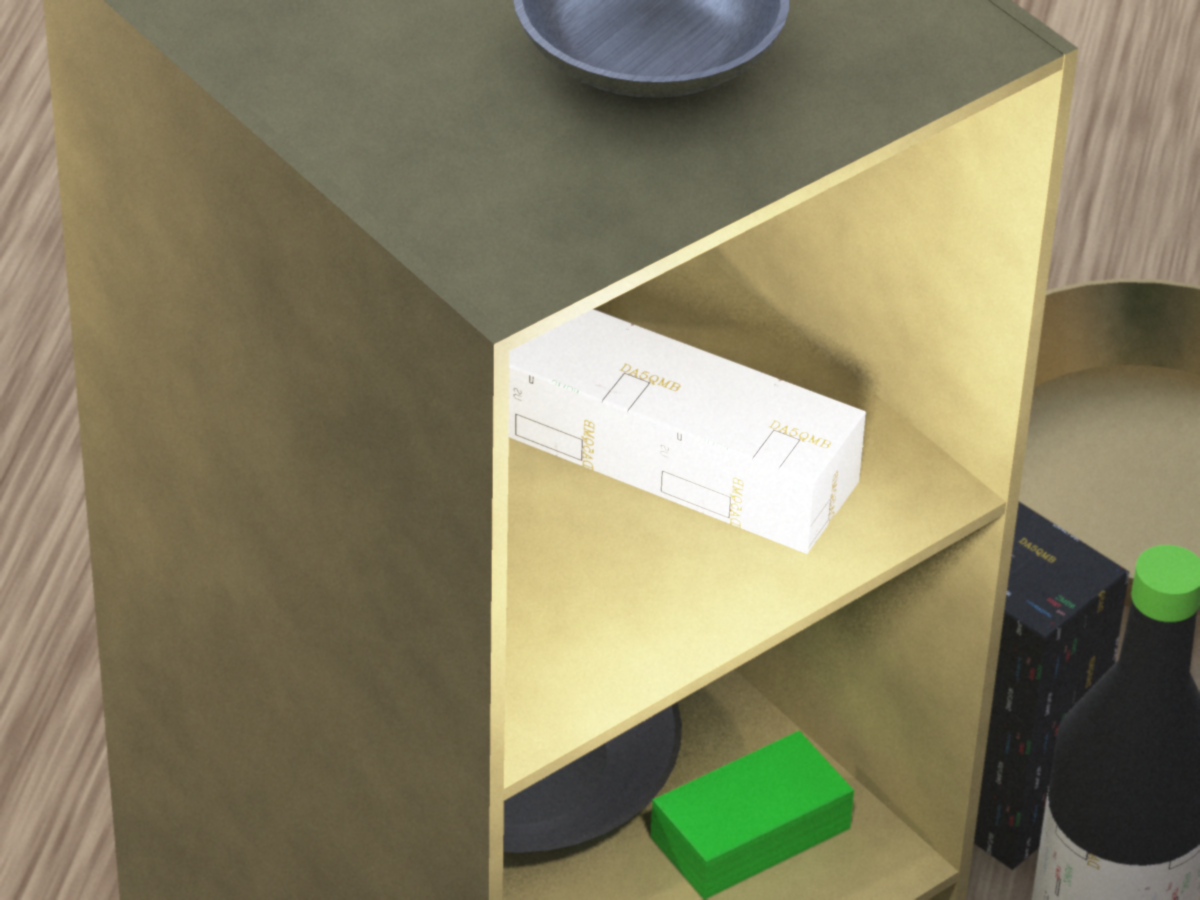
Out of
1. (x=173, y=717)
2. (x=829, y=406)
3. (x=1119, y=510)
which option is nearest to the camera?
(x=829, y=406)

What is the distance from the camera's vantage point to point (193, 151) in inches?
57.08

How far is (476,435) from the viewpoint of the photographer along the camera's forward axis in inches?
53.84

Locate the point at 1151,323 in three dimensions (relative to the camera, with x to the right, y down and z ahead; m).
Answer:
(0.309, -0.071, 2.311)

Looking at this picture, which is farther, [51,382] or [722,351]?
[51,382]

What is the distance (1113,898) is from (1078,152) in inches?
27.65

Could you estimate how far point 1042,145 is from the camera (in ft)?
4.860

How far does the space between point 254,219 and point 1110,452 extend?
3.035ft

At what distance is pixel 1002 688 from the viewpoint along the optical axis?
197.6 cm

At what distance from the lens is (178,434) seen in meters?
1.567

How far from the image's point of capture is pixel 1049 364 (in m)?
2.304

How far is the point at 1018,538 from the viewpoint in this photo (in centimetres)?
198.1

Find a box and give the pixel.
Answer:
(687, 426)

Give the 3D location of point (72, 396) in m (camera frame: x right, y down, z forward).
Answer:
(-0.292, -0.030, 2.281)

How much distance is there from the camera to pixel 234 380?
59.24 inches

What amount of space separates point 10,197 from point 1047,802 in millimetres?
817

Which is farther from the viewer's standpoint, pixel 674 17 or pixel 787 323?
pixel 787 323

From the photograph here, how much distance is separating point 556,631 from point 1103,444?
0.786 meters
